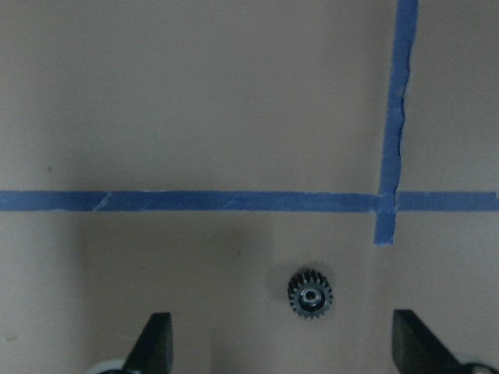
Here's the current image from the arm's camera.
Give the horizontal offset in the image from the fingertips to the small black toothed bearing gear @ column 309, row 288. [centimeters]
Right: 1.6 centimeters
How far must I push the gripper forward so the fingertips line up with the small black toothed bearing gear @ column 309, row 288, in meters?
0.021 meters
